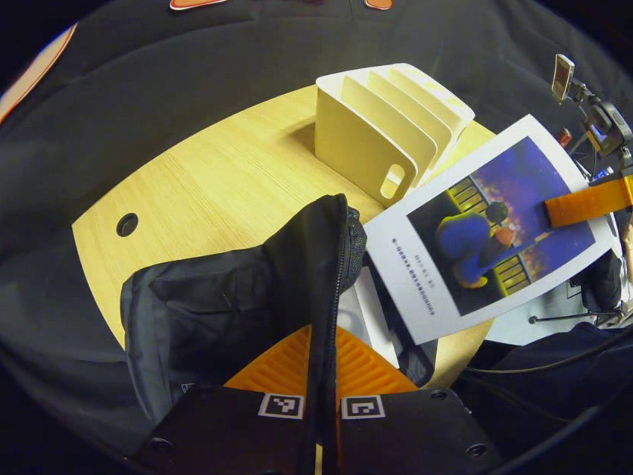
**Depth of the schoolbag at (216,314) from the viewer?**
Approximately 28.8 centimetres

**How far back from the lens is the desk at (216,184)?**
Approximately 42.2 centimetres

**What's the range from the camera to point (307,388)?**
Approximately 7.8 centimetres

**For this photo, is point (346,419) or point (294,145) closer to the camera?**
Point (346,419)

**Does the camera see point (408,153) at a greater distance than point (198,298)?**
Yes

**Please report the distance between the lens and point (174,177).**
Approximately 42.5 centimetres

**How far off is point (256,146) from whoever took this picture?**
Approximately 47.9 centimetres

